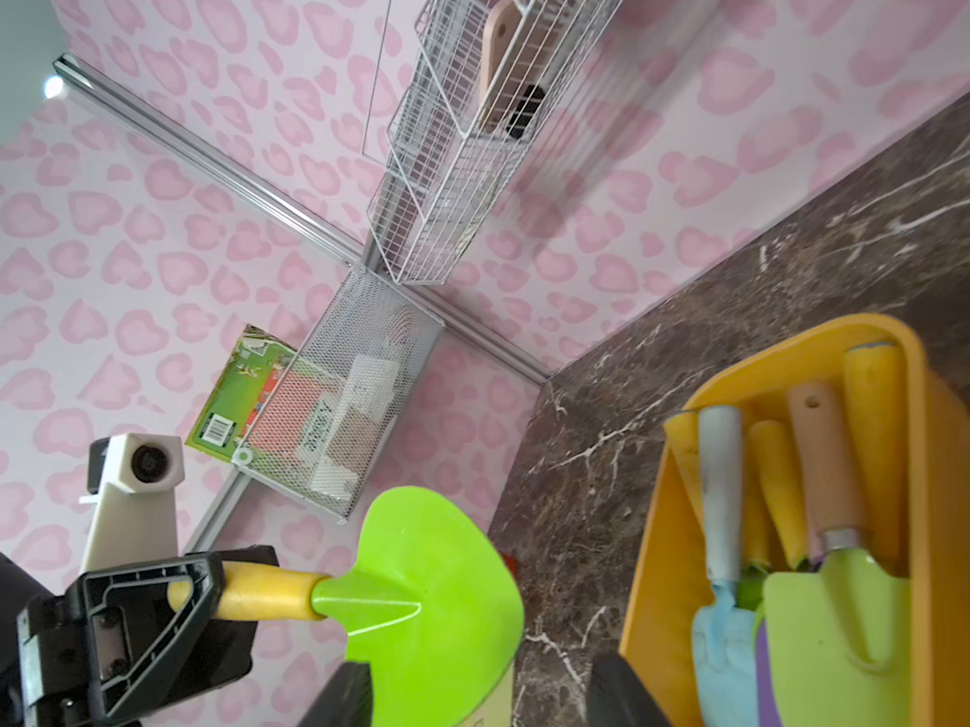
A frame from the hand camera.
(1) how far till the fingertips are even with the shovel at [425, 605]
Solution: The gripper's remaining advance to be level with the shovel at [425, 605] is 6.9 cm.
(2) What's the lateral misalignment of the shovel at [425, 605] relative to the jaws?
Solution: The TCP must translate sideways to align with the shovel at [425, 605], by 1.8 cm to the left.
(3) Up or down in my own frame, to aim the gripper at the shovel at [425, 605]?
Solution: For pointing at the shovel at [425, 605], the required vertical shift in the gripper frame is down.
